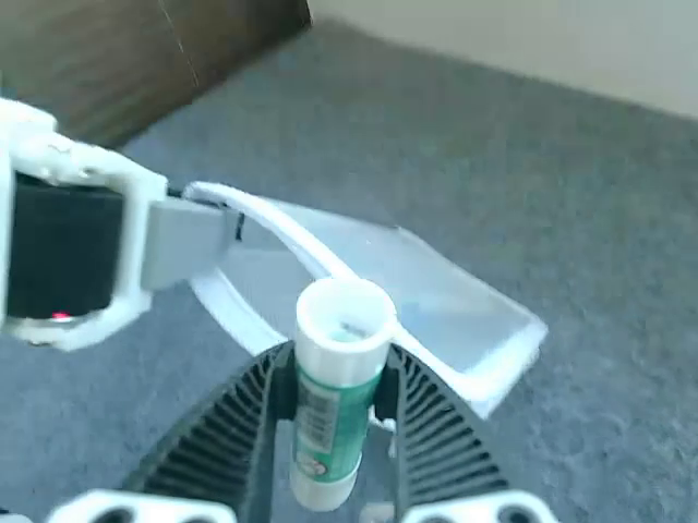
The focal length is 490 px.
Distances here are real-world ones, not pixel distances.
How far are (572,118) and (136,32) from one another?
1.667 feet

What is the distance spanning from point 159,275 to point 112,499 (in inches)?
3.07

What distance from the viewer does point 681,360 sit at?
29.6 cm

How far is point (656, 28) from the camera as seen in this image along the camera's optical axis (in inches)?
16.49

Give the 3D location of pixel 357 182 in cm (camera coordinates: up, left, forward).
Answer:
(7.6, 0.5, 46.7)

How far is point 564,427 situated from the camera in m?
0.283

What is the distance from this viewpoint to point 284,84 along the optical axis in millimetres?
626

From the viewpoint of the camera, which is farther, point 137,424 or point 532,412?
point 137,424

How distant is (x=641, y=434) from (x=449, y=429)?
0.770 ft

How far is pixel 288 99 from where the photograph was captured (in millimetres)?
599

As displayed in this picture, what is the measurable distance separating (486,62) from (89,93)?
0.468 metres

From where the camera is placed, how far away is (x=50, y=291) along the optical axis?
0.117 m

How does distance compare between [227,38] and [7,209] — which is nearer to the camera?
[7,209]

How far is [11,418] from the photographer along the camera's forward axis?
0.371m

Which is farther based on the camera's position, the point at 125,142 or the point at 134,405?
the point at 125,142

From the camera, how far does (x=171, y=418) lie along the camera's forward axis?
34.2 cm

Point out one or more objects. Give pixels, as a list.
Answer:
- pouch (371, 274)

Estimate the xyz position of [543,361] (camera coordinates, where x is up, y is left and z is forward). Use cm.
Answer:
(-6.3, -11.5, 31.3)
